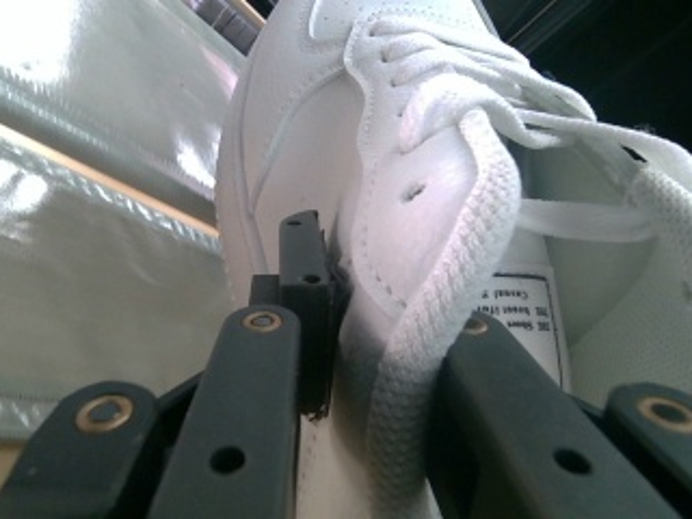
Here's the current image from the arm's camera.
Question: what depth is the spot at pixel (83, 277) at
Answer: 36.2 cm

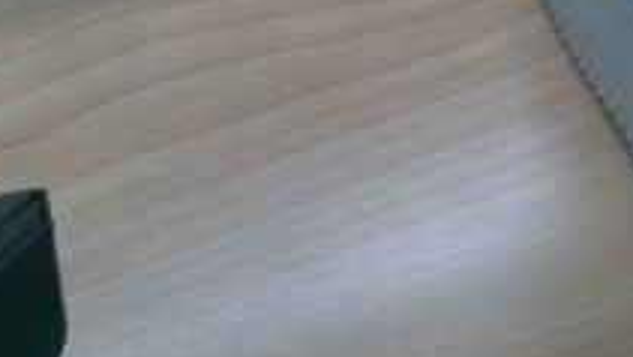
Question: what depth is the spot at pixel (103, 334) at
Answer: 14.0 cm

